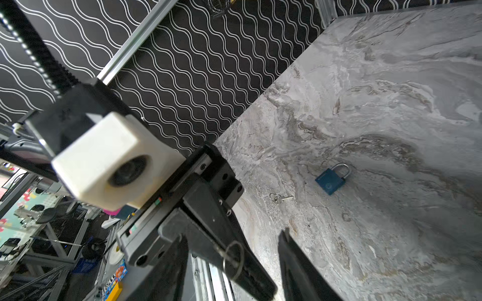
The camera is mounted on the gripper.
Tell me whether the dark blue padlock @ (332, 179) sits left of the fingers. (Y/N)
N.
How far should I advance the hand so its fingertips are level with the dark blue padlock @ (332, 179)?
~187 millimetres.
